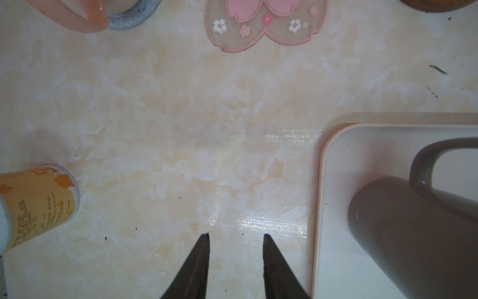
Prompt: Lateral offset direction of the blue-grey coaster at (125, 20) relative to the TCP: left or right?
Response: Left.

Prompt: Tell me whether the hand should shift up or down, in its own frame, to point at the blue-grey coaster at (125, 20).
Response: Up.

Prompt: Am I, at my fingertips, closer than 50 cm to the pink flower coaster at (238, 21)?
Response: Yes.

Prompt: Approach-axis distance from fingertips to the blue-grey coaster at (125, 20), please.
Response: 15.3 cm.

